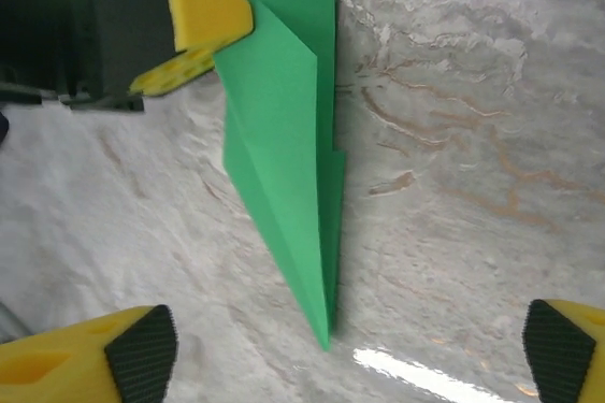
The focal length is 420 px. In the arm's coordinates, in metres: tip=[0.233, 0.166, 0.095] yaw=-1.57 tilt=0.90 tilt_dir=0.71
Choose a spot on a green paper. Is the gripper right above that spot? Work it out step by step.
Green paper: pixel (283, 162)
Where the gripper would land: (491, 289)
Offset right in the image ≈ -0.081 m
Offset up in the image ≈ 0.055 m
Image right, in the arm's axes = (cos(yaw), sin(yaw)) = (cos(-1.57), sin(-1.57)) = (0.001, -1.000)
Image up, in the arm's axes = (-sin(yaw), cos(yaw)) = (1.000, 0.001)
Move = offset right * image right + offset up * image up = -0.081 * (0.001, -1.000) + 0.055 * (1.000, 0.001) = (0.055, 0.081) m
New position = tip + move = (0.233, 0.166) + (0.055, 0.081) = (0.288, 0.247) m
Distance to move = sqrt(0.055^2 + 0.081^2) = 0.098 m
Lined up (within 0.02 m)? 0.098 >= 0.02, so no
